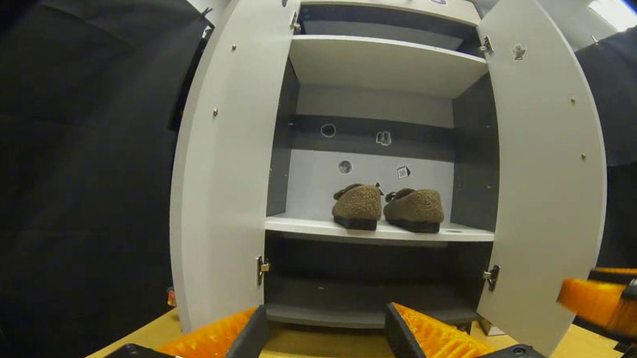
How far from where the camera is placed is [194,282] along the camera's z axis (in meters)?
0.23

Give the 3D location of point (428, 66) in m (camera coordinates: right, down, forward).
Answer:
(0.292, -0.357, 0.587)

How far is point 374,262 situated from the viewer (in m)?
0.80

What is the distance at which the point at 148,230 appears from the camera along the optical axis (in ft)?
2.61

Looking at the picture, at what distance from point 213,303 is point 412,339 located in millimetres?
267

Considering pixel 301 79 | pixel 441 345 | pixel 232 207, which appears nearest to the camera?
pixel 441 345

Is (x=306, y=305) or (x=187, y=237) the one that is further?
(x=306, y=305)

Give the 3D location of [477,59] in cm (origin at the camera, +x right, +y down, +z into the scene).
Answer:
(39.5, -36.0, 48.8)

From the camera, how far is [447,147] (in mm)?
793

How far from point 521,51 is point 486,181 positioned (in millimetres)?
378

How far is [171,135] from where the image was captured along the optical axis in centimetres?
96.2

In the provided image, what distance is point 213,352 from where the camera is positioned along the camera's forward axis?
80mm

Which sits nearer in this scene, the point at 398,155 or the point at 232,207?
the point at 232,207

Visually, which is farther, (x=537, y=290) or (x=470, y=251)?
(x=470, y=251)

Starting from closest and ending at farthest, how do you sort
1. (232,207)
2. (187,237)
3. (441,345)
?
(441,345), (187,237), (232,207)

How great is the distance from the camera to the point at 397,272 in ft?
2.58

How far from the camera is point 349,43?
553 millimetres

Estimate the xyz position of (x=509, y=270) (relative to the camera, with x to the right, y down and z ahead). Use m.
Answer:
(0.385, 0.204, 0.374)

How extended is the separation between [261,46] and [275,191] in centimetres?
44.0

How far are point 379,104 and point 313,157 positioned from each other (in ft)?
1.00

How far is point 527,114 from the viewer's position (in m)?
0.35

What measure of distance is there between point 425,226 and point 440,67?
48.8cm

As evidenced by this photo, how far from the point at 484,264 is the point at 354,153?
55.0 cm
